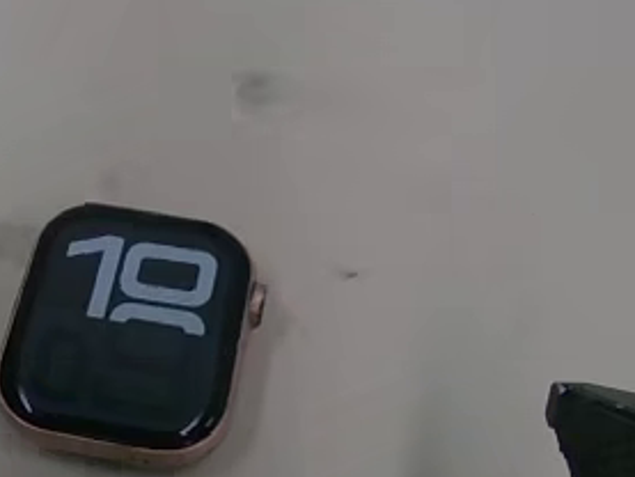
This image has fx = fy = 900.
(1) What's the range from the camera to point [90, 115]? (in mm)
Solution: 163 mm from the camera.
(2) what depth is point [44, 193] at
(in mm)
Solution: The depth is 152 mm.
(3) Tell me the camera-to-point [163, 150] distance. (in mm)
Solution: Its depth is about 161 mm.
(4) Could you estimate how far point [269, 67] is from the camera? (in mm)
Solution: About 175 mm from the camera.
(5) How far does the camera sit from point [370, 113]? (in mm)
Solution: Close to 172 mm.
